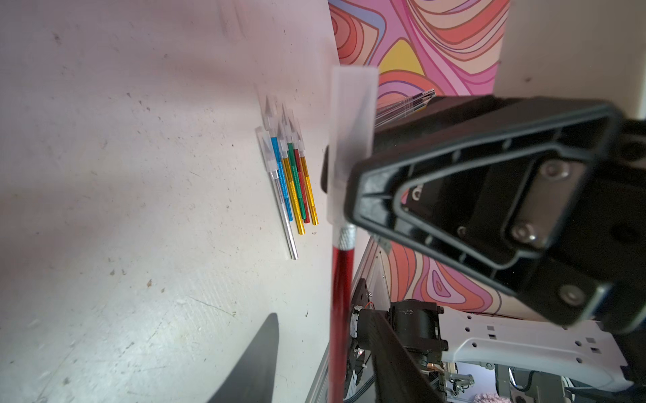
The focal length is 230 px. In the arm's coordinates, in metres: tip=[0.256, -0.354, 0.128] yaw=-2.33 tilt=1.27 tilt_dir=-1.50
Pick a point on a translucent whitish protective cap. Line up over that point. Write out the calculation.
Translucent whitish protective cap: pixel (261, 133)
Where the gripper would land: (160, 310)
Gap right in the picture ≈ 0.066 m
Gap up in the picture ≈ 0.155 m
Picture right, in the arm's axes = (cos(yaw), sin(yaw)) = (cos(-2.33), sin(-2.33)) = (-0.688, -0.725)
Picture up, in the arm's axes = (-sin(yaw), cos(yaw)) = (0.725, -0.688)
Move = gap right × picture right + gap up × picture up = 0.066 × (-0.688, -0.725) + 0.155 × (0.725, -0.688) = (0.067, -0.154) m
Goal = tip + move = (0.256, -0.354) + (0.067, -0.154) = (0.323, -0.508) m
Distance to move = √(0.067² + (-0.154)²) = 0.168 m
Lined up already (within 0.02 m)? 0.168 ≥ 0.02, so no
